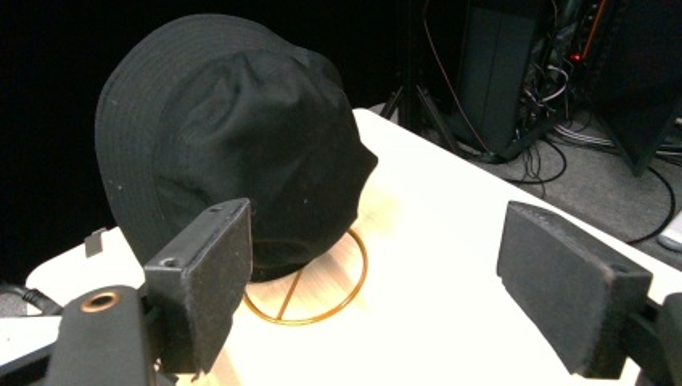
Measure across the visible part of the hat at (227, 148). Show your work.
True size ≈ 28.4 cm
Edges: (171, 23), (284, 274)
Apparent size = sqrt((284 - 171)^2 + (274 - 23)^2) = 275 px
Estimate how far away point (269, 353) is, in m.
0.361
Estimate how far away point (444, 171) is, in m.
0.525
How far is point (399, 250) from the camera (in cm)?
43.2
